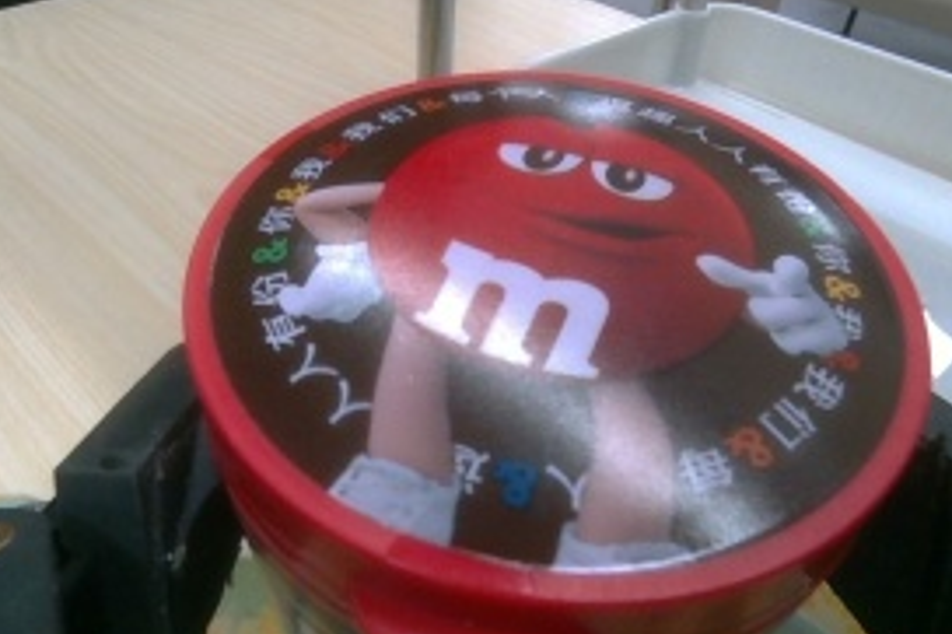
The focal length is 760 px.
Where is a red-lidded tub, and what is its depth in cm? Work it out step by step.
Pixel: (558, 331)
Opposite edges: (208, 406), (925, 406)
Span in the image = 925 - 208 = 717 px
Real span ~ 5.8 cm
Distance = focal length * real span / span in the image = 760 * 5.8 / 717 = 6.1 cm
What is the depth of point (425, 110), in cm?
8.8
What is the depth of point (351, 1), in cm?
54.9
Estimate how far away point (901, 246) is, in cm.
29.1
